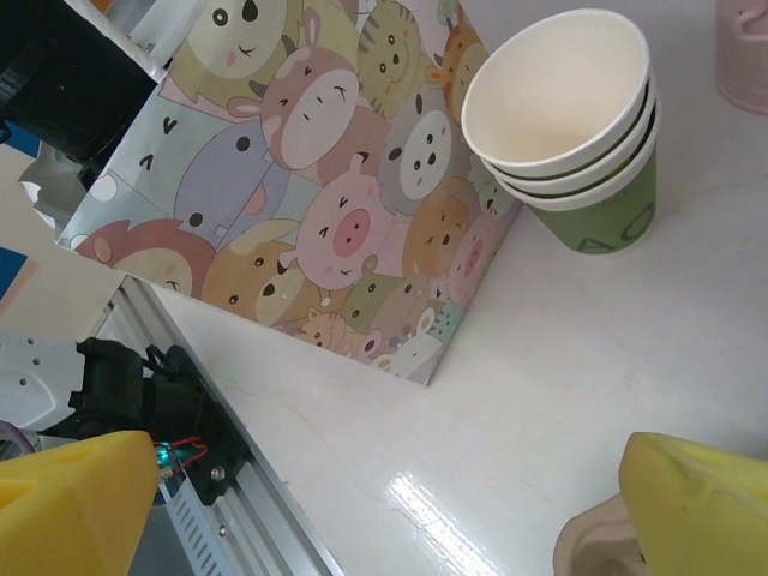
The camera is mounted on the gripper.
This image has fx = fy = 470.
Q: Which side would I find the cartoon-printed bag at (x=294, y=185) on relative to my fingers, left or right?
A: left
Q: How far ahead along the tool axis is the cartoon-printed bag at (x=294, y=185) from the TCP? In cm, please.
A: 14.0
